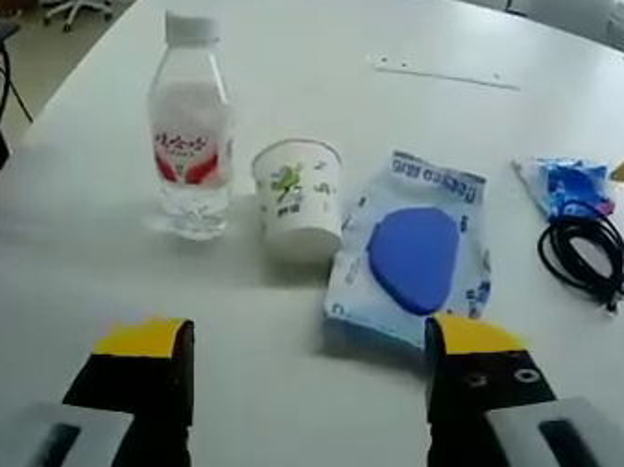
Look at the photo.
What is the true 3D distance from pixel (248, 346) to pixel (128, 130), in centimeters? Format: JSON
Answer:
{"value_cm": 27}
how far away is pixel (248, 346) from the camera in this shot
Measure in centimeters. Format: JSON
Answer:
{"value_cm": 25}
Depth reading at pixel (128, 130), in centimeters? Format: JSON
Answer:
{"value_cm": 37}
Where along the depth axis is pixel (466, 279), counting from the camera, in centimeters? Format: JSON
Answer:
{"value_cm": 30}
